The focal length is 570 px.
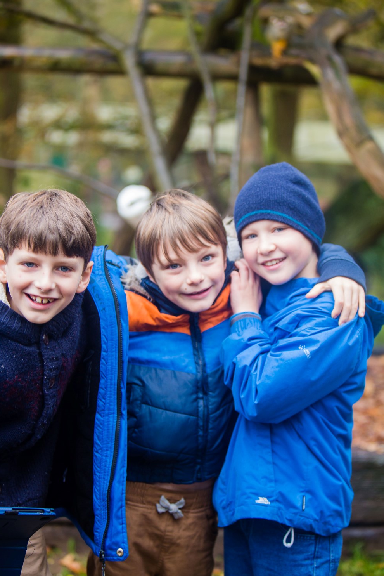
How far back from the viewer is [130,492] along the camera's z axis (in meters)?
2.15

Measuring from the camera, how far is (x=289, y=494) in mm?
1899

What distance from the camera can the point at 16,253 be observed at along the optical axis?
166cm

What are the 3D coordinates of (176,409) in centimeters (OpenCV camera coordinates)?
(-6, 44, 205)

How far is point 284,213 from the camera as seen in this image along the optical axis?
205 centimetres

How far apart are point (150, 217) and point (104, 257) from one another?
0.74ft

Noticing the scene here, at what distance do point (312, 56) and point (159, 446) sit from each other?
11.4ft

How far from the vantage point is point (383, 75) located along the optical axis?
4.81m

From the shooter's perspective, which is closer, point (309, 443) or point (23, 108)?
point (309, 443)

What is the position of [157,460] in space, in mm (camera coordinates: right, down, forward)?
(-127, 637, 2096)

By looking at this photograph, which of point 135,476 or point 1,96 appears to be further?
point 1,96

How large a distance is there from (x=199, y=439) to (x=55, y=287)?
0.81 metres

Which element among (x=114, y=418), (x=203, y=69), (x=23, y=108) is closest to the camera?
(x=114, y=418)

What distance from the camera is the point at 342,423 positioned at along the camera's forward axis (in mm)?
1999

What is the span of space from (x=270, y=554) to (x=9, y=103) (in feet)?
20.8

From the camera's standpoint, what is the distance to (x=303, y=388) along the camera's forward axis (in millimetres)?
1844

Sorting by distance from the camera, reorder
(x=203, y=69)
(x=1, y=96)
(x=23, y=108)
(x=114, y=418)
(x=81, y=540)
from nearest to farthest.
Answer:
(x=114, y=418) < (x=81, y=540) < (x=203, y=69) < (x=1, y=96) < (x=23, y=108)

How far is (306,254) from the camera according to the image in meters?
2.10

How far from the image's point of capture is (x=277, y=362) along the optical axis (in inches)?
72.6

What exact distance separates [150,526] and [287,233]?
120 cm

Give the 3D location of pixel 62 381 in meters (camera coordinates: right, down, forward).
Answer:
(-0.42, 0.30, 1.82)

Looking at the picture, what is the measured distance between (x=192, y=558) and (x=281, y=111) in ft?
19.3

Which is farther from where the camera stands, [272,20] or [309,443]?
[272,20]
